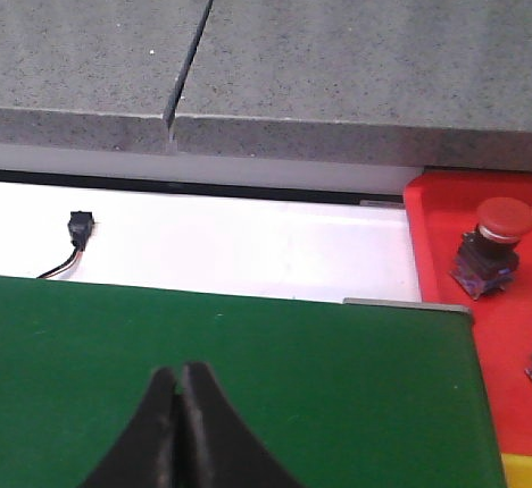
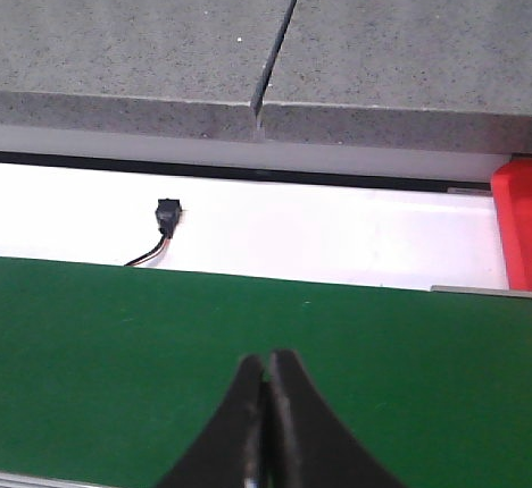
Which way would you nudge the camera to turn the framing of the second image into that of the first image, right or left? right
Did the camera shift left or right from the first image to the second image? left
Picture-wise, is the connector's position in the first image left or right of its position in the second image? left
